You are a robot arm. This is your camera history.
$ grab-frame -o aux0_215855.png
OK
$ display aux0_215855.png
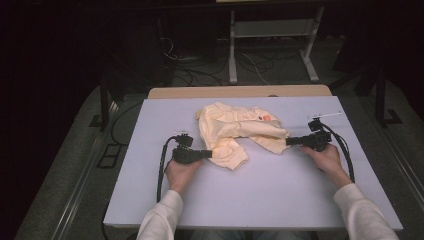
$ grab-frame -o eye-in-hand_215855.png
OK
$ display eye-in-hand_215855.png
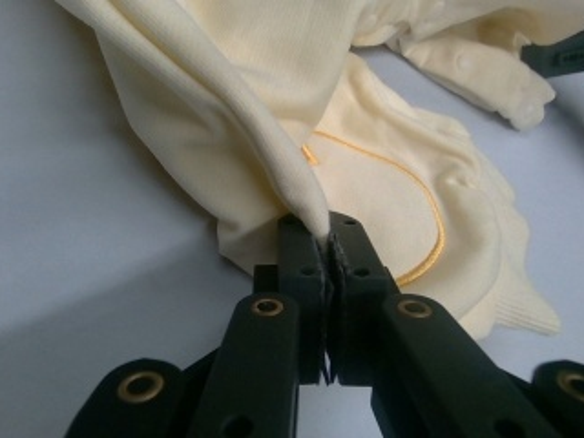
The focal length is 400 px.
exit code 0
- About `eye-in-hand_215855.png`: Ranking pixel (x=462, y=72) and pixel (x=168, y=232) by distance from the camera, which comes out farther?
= pixel (x=462, y=72)
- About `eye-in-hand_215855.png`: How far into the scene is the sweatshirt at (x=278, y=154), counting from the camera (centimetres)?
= 9
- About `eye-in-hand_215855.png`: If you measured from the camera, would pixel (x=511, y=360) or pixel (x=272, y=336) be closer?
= pixel (x=272, y=336)
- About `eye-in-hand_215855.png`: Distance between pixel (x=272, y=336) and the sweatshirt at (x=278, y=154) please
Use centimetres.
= 4
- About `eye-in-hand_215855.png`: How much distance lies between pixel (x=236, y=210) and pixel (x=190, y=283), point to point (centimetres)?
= 3
